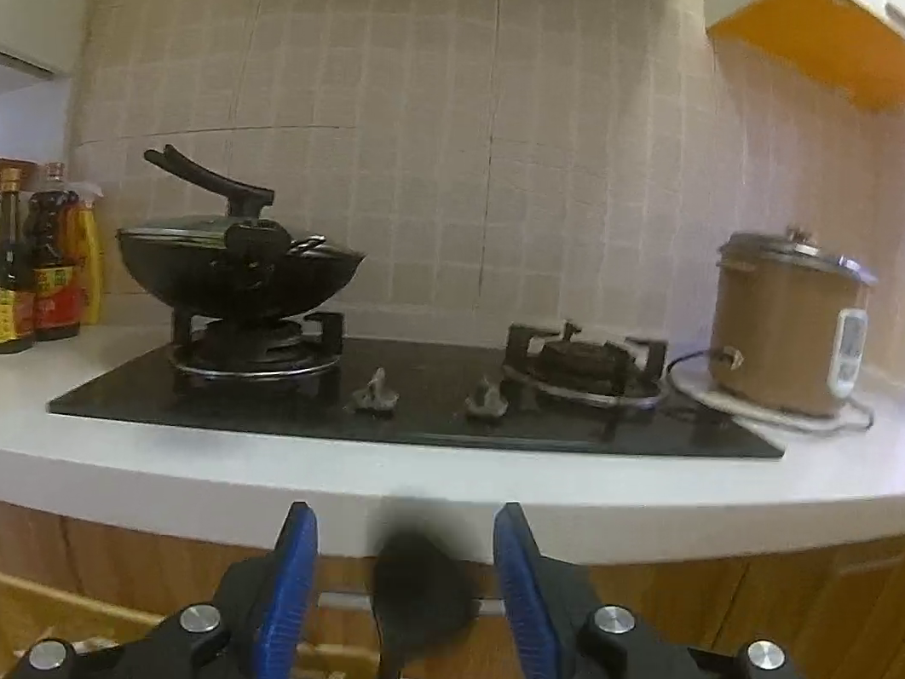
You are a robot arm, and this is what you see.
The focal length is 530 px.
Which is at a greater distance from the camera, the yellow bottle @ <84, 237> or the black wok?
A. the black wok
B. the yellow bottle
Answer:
B. the yellow bottle
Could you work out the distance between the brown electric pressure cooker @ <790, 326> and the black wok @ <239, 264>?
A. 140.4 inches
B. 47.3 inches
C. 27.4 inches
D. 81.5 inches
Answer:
C. 27.4 inches
